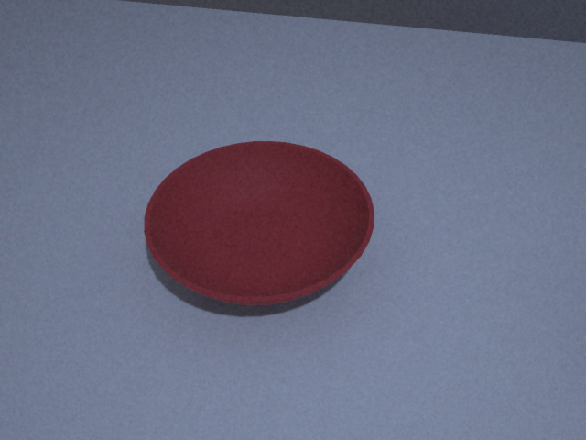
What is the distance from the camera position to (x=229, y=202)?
31.6 centimetres

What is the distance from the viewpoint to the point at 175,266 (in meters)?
0.260

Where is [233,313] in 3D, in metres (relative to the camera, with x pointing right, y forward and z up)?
(-0.032, 0.264, -0.051)

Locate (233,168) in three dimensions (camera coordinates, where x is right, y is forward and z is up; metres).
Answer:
(-0.038, 0.319, 0.034)

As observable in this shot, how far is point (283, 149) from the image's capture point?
0.318 metres

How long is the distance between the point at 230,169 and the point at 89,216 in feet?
0.316

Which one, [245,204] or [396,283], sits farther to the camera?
[245,204]

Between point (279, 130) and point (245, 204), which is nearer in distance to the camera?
point (245, 204)

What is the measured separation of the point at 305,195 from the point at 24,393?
0.613ft

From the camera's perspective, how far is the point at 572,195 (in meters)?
0.330

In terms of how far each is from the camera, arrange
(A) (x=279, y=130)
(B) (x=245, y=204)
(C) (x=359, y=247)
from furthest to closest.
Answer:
(A) (x=279, y=130), (B) (x=245, y=204), (C) (x=359, y=247)

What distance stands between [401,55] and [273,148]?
0.225 meters

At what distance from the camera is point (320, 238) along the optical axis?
0.296 m

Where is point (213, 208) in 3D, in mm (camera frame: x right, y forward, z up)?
(-50, 310, 7)

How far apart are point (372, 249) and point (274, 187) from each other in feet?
0.250

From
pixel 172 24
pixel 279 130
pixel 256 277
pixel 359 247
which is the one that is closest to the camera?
pixel 359 247

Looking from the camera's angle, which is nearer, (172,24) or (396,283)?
(396,283)

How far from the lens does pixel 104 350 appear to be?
0.814ft

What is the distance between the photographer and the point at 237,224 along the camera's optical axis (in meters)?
0.306

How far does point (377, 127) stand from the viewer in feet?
1.271

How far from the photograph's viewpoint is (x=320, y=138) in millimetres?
377

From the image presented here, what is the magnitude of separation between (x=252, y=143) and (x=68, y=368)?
168 mm

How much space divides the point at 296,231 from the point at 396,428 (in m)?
0.127
